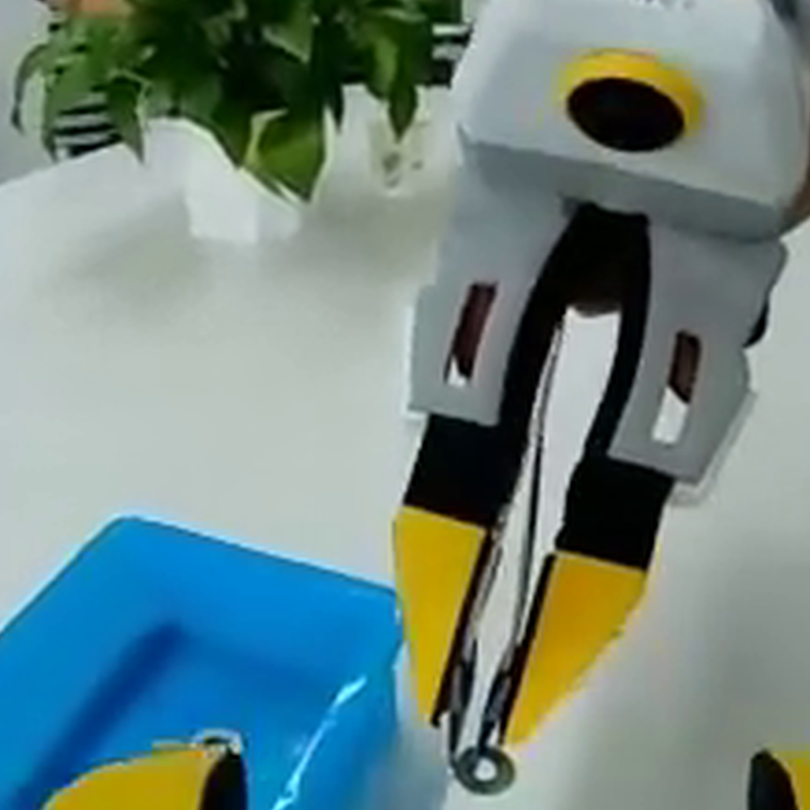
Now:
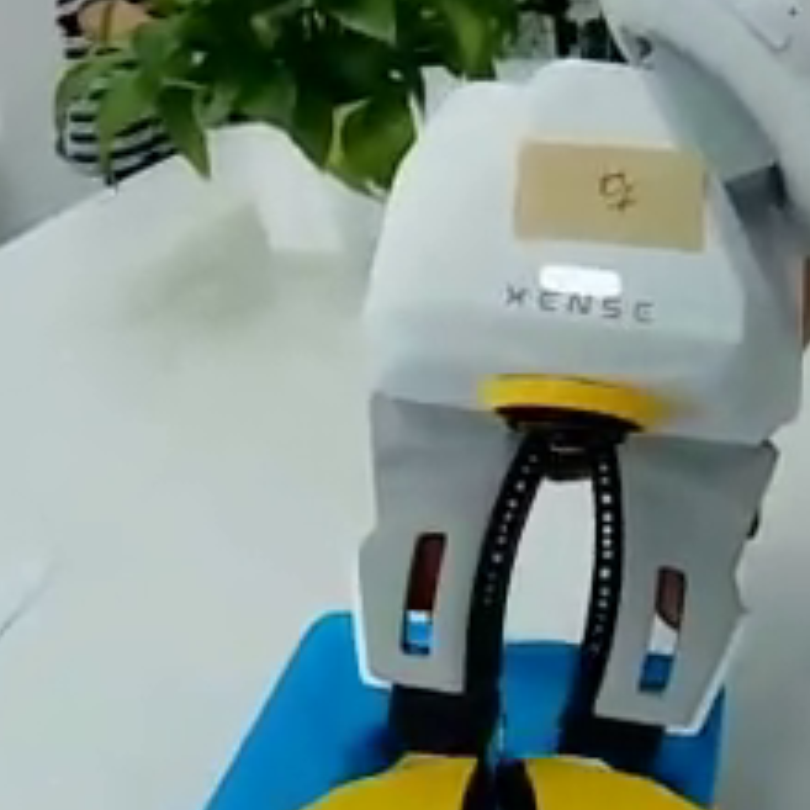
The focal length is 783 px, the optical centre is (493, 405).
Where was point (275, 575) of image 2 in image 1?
[117, 501]
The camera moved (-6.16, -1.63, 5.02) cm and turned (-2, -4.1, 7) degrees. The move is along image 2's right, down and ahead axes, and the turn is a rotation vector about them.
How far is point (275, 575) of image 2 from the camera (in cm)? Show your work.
In image 1: (117, 501)
Lens distortion: too large to triangulate
Depth by eye ≈ 32.1 cm
